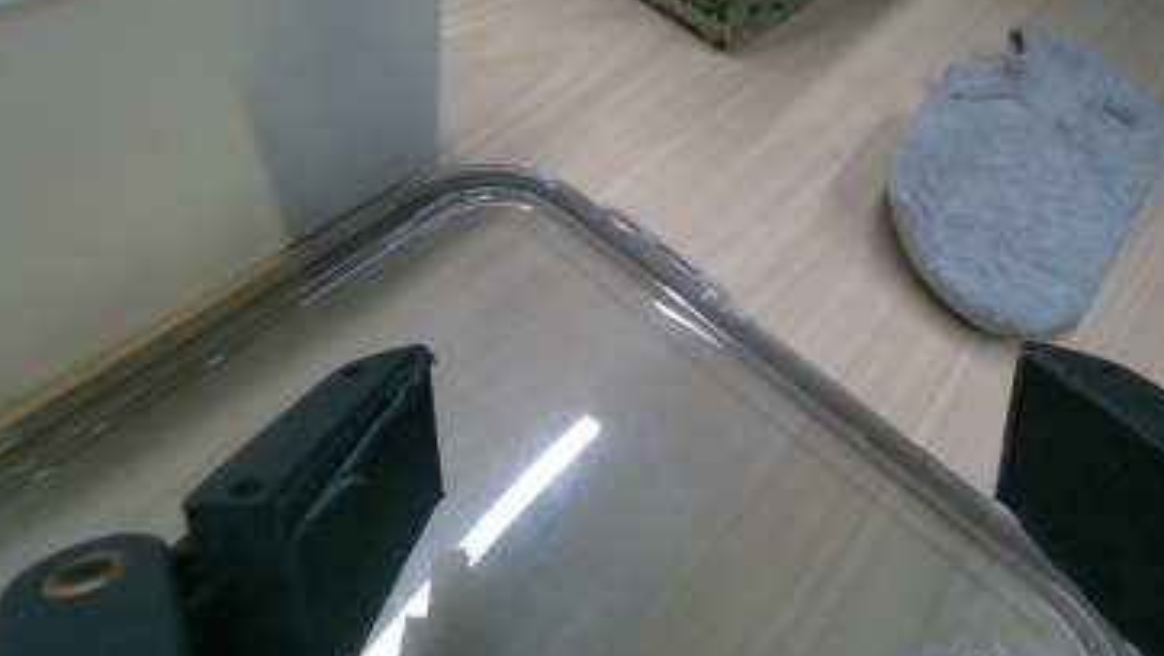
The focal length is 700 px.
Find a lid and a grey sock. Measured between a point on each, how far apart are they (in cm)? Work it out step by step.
Lid: at (702, 554), depth ≈ 14.1 cm
Grey sock: at (1030, 159), depth ≈ 22.9 cm
Gap across the image ≈ 15.4 cm
Depth gap = 22.9 - 14.1 = 8.8 cm
Distance = sqrt(gap across the image^2 + depth gap^2) = sqrt(15.4^2 + 8.8^2) = 17.7 cm
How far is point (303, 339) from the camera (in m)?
0.149
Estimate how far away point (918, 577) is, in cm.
14.7
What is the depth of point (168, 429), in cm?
13.4
